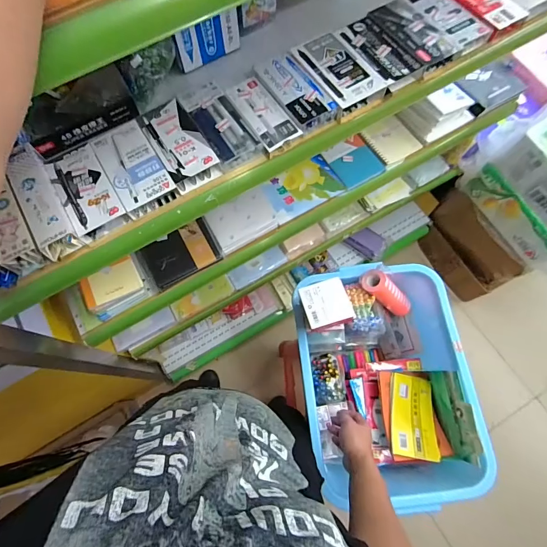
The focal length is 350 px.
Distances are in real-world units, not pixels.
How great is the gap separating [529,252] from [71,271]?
1.250 meters

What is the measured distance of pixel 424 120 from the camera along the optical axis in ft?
2.755

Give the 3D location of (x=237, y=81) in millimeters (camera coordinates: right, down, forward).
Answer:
(-60, -312, 565)

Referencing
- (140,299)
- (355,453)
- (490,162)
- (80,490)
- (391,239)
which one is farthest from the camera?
(391,239)

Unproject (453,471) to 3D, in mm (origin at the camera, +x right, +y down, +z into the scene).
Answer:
(376, 416, 768)

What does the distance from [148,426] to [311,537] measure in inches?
7.67

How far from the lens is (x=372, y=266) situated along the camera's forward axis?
790 millimetres

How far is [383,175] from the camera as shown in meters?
0.849

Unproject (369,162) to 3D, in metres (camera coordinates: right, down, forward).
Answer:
(0.226, -0.267, 0.853)

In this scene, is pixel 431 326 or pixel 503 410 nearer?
pixel 431 326

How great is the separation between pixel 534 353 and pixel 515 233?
0.680 meters

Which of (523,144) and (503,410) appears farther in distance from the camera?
(503,410)

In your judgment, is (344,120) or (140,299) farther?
(140,299)

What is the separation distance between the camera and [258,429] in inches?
17.11

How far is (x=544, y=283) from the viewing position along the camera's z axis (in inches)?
60.72

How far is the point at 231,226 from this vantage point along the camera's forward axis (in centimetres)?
76.5

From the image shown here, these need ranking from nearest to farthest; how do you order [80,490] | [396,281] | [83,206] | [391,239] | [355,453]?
[80,490] → [83,206] → [355,453] → [396,281] → [391,239]

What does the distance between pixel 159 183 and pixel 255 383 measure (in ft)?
3.669

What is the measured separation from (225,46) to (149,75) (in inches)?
5.73

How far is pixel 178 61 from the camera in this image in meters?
0.568

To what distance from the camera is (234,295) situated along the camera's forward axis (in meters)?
1.049

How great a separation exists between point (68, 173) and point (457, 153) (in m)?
1.123

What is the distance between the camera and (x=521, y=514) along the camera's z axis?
1335 millimetres
